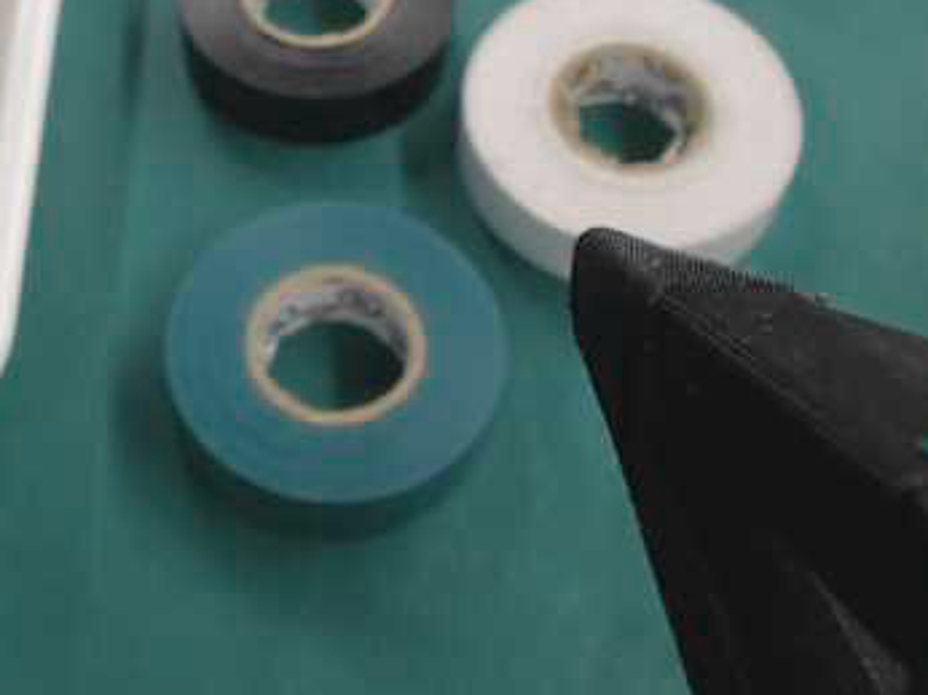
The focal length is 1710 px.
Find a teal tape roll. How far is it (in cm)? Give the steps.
Pixel: (317, 261)
Edge pixels: (167, 358), (505, 358)
Apparent span = 505 - 167 = 338 px
True span ≈ 6.9 cm
Depth = focal length · true span / apparent span = 1710 · 6.9 / 338 = 34.9 cm
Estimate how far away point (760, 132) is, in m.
0.38
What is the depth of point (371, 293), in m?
0.36
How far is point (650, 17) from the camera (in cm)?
40.0
